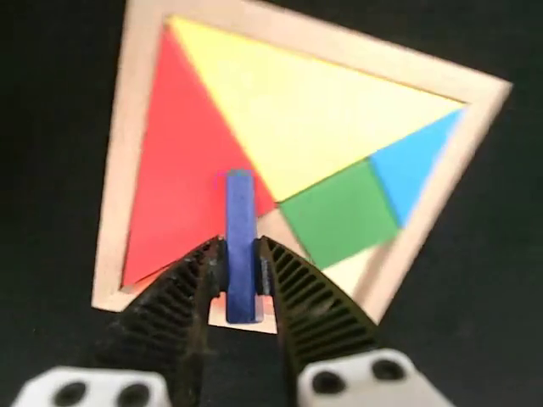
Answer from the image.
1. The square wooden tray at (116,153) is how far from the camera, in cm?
13.2
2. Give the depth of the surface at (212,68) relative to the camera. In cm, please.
12.5
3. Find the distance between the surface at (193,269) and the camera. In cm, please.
11.5
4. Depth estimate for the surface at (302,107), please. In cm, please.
13.4
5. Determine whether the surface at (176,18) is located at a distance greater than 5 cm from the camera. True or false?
True.
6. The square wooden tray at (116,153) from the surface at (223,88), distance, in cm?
4.3
